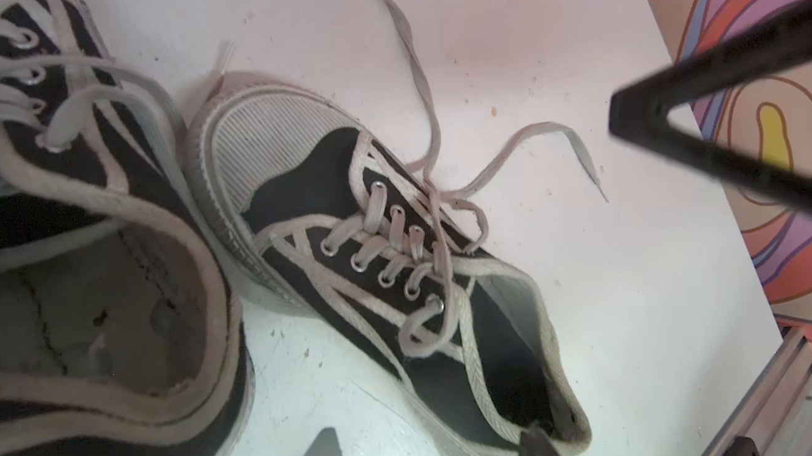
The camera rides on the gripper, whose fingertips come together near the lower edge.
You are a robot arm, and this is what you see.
distance, fingertips to the shoe located at (46,310): 16 cm.
sideways move to the white shoelace located at (406,246): Left by 1 cm.
fingertip advance needed to reach the white shoelace located at (406,246): 12 cm.
